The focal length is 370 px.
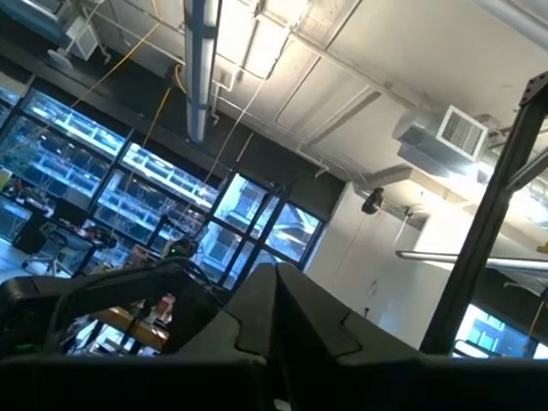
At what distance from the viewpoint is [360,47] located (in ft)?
8.901

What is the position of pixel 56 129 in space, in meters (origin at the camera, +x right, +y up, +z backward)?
(-2.614, 0.913, -4.245)

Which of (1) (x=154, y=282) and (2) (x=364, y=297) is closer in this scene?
(1) (x=154, y=282)

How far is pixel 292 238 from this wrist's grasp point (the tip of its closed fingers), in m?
4.580

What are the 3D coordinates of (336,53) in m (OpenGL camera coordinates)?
(0.471, 1.164, -2.872)

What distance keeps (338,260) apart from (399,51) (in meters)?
2.529

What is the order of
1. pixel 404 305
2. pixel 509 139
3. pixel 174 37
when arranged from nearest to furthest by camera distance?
pixel 509 139 < pixel 174 37 < pixel 404 305

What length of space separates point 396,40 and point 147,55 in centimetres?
294.1

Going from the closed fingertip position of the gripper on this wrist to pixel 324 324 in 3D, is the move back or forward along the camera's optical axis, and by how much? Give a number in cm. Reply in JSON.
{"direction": "back", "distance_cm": 4.1}

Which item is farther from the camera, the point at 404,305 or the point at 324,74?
the point at 404,305

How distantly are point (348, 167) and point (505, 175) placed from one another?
390.8 cm

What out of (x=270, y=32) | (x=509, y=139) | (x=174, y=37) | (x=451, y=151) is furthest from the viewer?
(x=174, y=37)

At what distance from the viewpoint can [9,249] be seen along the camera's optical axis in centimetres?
381.1

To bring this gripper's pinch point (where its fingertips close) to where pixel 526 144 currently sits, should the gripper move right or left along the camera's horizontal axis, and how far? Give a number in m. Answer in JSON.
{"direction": "right", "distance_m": 0.446}

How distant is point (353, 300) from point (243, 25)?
308.1 centimetres

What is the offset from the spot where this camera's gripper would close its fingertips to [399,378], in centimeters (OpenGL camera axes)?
(1.2, 0.1, 6.9)

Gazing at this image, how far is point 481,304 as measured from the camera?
15.150ft

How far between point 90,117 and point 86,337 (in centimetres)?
282.6

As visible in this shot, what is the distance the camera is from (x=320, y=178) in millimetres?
4807

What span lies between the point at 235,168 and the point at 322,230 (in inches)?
52.57

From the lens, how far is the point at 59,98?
14.105 ft

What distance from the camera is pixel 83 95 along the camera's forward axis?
14.253ft

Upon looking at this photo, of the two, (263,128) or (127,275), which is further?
(263,128)

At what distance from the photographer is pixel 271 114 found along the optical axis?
13.921 ft

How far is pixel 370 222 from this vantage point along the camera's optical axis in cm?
461.5

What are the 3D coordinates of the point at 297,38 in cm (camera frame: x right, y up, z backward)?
(17.5, 127.9, -285.6)

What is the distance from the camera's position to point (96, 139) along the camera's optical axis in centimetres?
432.7
